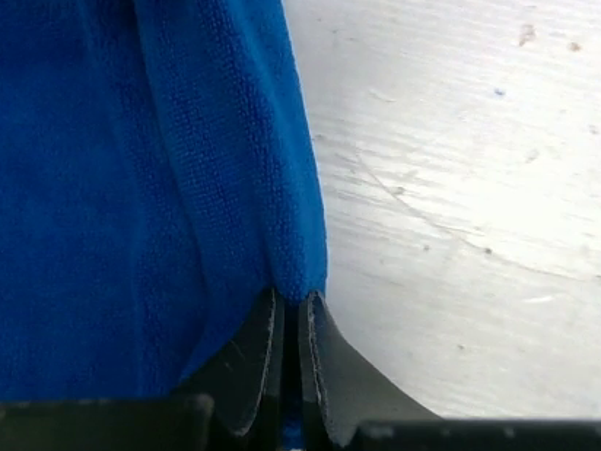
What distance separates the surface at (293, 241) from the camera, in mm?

around 137 millimeters

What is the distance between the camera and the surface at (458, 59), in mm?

around 177 millimeters

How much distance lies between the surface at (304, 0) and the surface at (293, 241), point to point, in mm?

around 86 millimeters

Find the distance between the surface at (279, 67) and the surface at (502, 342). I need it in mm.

around 102 millimeters

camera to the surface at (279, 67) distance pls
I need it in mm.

around 143 millimeters

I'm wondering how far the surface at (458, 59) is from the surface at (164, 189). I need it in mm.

around 97 millimeters

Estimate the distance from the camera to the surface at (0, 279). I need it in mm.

around 164 millimeters

